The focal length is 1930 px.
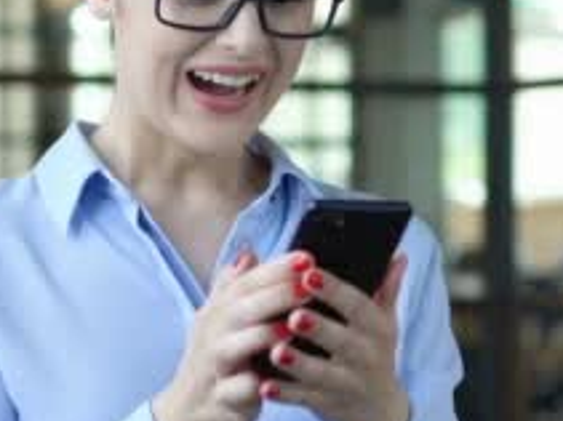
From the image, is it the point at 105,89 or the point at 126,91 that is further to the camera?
the point at 105,89

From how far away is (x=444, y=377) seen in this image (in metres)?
1.33

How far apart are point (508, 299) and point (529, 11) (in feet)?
2.60

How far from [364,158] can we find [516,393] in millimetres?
769

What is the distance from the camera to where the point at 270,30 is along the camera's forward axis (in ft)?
4.20

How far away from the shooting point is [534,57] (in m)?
5.02

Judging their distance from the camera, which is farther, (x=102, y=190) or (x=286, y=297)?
(x=102, y=190)

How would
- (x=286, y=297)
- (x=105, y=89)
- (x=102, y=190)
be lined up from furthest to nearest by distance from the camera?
(x=105, y=89) → (x=102, y=190) → (x=286, y=297)

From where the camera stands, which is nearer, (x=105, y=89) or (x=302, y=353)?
(x=302, y=353)

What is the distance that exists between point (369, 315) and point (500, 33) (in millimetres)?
4063

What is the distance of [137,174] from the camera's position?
140 cm

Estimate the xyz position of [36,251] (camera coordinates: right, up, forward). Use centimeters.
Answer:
(-17, -3, 132)

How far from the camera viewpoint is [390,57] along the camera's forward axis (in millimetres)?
5148

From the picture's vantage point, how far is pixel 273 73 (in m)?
1.31

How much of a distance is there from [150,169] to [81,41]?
3.52 m

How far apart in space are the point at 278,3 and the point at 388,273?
21 cm

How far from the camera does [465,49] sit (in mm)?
5189

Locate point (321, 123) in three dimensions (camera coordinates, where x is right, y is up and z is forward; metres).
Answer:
(0.11, 0.23, 5.09)

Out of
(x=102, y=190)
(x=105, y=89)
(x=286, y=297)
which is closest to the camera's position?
(x=286, y=297)

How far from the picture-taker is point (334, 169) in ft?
16.8

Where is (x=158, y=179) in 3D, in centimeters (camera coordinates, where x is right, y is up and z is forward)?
(-9, 2, 140)

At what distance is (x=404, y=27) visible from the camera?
16.9 ft

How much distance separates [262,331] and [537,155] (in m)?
3.95
